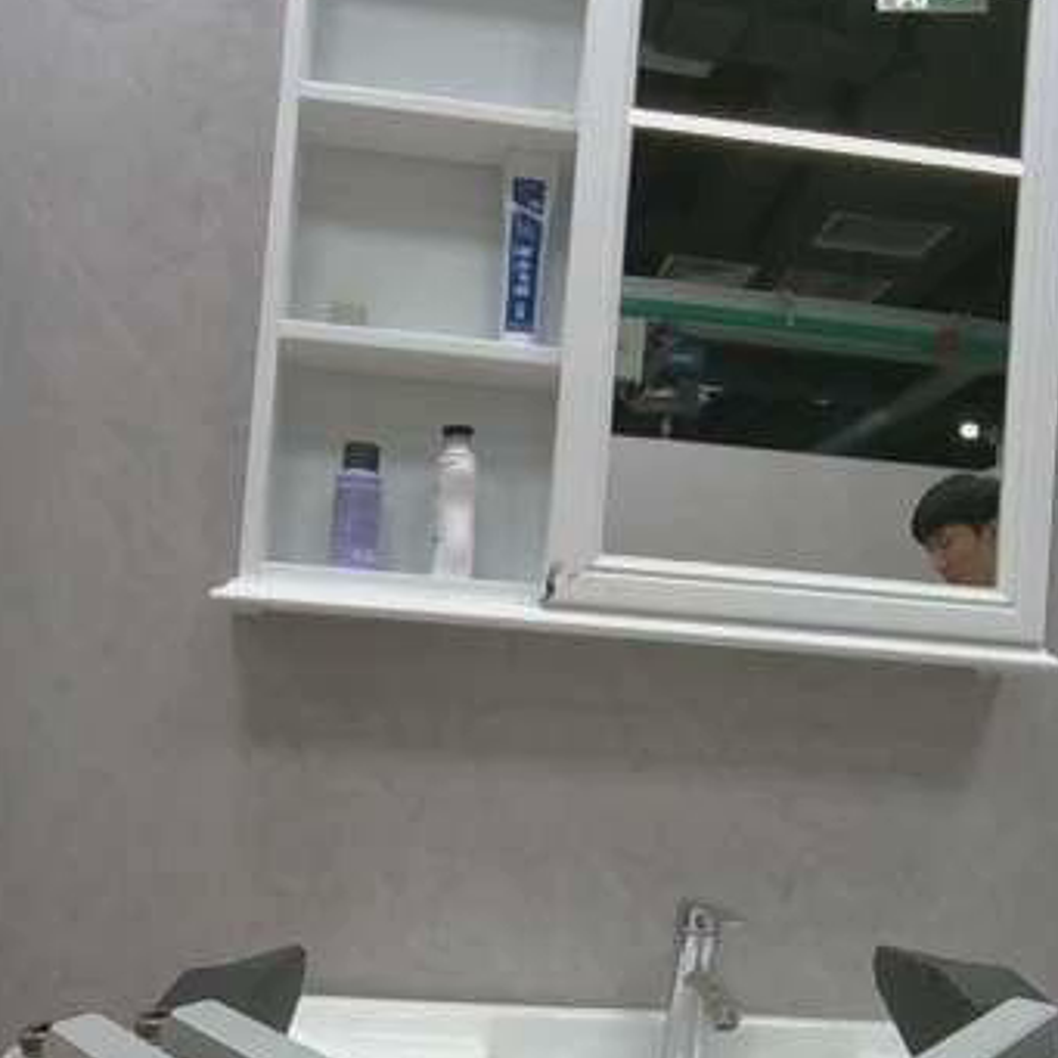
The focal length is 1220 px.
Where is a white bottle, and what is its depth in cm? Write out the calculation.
Pixel: (451, 497)
Endpoints: (453, 575), (458, 426)
Apparent size = √((458 − 453)² + (575 − 426)²) = 149 px
Real size ≈ 14.2 cm
Distance = focal length × real size ÷ apparent size = 1220 × 14.2 ÷ 149 = 116.3 cm
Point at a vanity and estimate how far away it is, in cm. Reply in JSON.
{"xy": [572, 1040], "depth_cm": 119.0}
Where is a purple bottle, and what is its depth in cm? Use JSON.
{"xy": [352, 504], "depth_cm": 112.0}
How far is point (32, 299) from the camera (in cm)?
117.8
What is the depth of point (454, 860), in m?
1.21
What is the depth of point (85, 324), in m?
1.18
